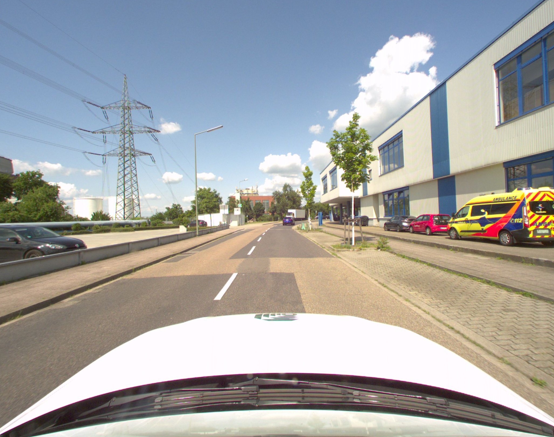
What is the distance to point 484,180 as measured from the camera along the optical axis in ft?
51.5

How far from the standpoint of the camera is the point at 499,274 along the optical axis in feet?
18.8

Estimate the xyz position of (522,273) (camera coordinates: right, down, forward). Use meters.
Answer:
(5.28, 1.17, 5.74)

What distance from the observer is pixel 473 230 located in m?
13.2

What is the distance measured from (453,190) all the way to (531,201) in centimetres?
817

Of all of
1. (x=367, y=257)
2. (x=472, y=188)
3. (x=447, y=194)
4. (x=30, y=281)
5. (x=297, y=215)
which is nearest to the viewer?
(x=30, y=281)

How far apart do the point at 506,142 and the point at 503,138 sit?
0.91ft

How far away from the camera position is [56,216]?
4553 centimetres

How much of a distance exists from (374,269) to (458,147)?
14.9m

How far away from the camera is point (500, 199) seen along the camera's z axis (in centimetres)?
1181

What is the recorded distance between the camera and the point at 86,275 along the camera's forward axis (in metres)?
6.66

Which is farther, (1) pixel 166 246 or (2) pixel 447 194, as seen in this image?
(2) pixel 447 194

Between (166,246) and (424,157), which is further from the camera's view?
(424,157)

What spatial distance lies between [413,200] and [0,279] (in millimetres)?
26225

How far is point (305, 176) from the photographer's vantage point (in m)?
26.3

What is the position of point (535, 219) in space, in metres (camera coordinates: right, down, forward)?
(10.16, 0.02, 10.47)

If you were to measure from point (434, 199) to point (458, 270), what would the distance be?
16592 millimetres

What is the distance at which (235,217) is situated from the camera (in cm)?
5453

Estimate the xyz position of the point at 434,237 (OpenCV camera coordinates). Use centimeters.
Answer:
(1013, 118, 1701)

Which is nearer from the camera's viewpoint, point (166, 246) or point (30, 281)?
point (30, 281)

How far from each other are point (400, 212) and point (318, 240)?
47.4 feet

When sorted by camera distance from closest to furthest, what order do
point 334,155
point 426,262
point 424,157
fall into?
point 426,262 < point 334,155 < point 424,157

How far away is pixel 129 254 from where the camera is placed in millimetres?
10466
